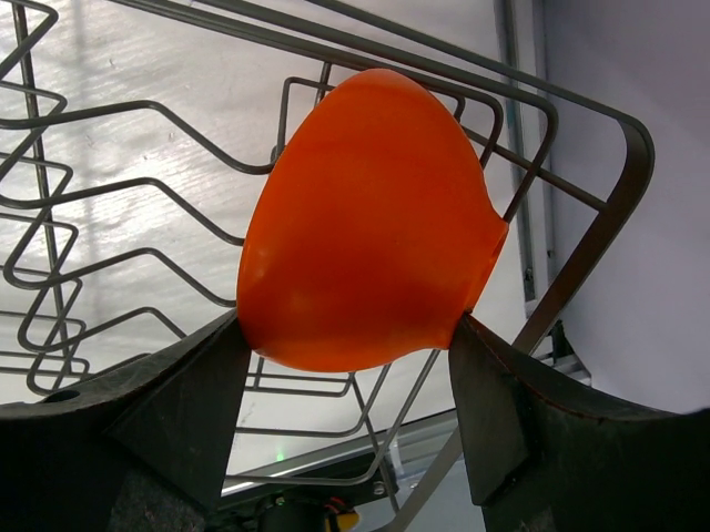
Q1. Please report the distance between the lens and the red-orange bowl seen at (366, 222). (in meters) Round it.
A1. 0.11 meters from the camera.

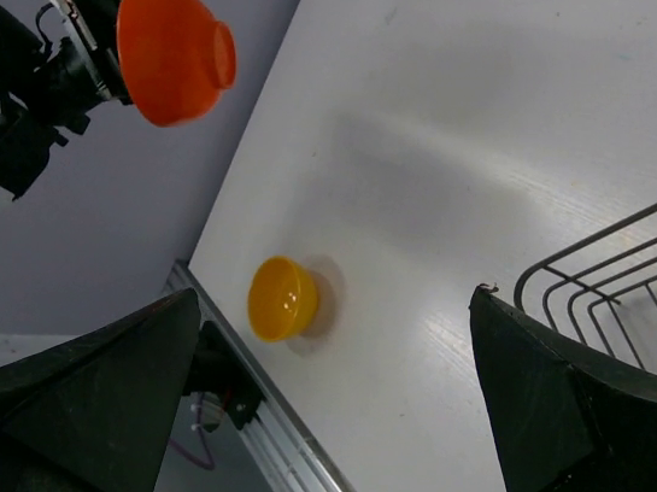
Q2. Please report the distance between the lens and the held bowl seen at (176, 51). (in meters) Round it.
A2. 0.34 meters from the camera.

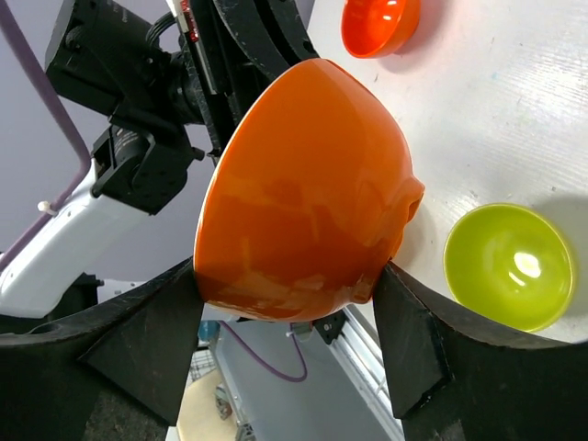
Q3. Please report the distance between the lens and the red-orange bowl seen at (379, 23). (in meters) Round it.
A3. 0.47 meters from the camera.

